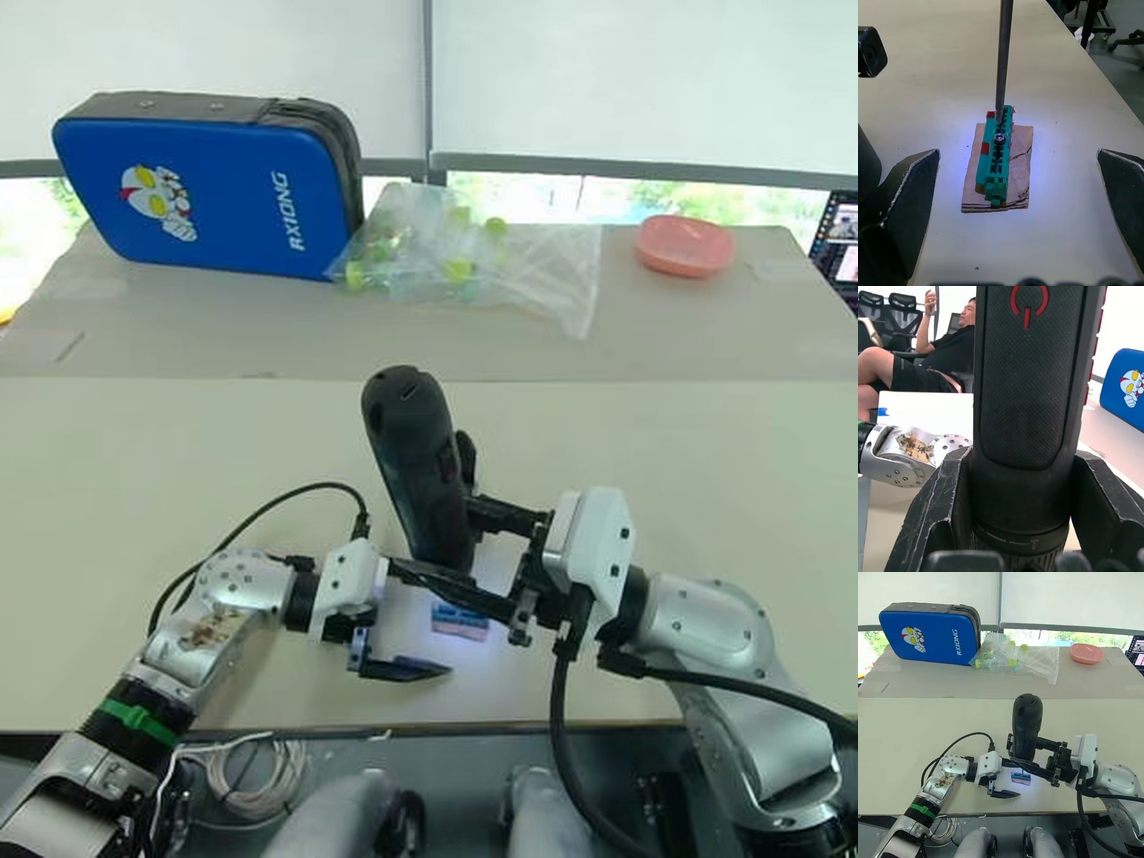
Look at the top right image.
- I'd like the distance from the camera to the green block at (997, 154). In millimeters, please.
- Roughly 96 mm from the viewpoint.
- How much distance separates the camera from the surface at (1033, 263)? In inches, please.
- The surface at (1033, 263) sits about 3.1 in away.
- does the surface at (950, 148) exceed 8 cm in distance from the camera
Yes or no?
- yes
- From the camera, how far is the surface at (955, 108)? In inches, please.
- Estimated at 5.4 in.
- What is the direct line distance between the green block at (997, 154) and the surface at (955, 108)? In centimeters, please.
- Looks like 5.5 cm.
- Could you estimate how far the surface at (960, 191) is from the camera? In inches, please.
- Its depth is about 3.9 in.
